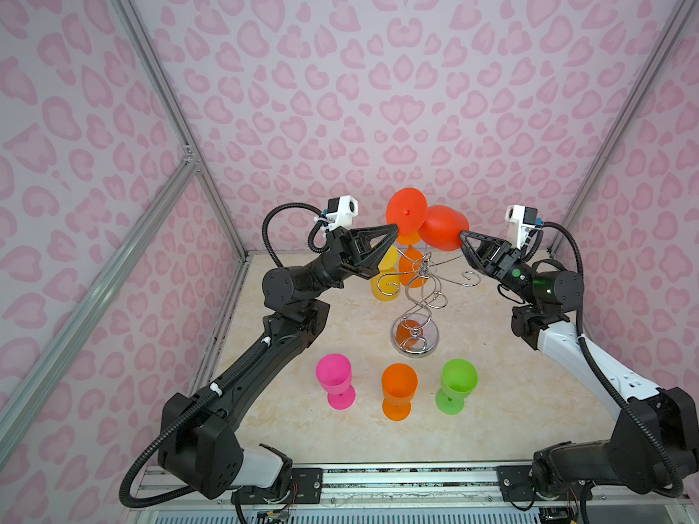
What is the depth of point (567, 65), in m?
0.803
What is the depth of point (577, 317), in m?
0.585
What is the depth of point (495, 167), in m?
1.014
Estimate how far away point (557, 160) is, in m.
0.992
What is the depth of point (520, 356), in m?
0.955
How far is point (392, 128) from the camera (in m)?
0.924
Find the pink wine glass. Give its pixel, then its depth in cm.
(333, 371), 79.2 cm
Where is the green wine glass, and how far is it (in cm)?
(460, 379), 80.7 cm
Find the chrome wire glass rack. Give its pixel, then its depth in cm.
(415, 334), 98.4 cm
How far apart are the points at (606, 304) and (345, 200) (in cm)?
89.4
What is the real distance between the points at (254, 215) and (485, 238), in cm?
84.9
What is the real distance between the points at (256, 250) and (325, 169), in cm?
45.6
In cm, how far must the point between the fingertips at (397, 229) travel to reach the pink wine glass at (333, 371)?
43.2
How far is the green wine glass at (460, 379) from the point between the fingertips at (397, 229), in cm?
46.7
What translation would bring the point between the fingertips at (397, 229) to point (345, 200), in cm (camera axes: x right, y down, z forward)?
-8.7, -5.5, 4.1
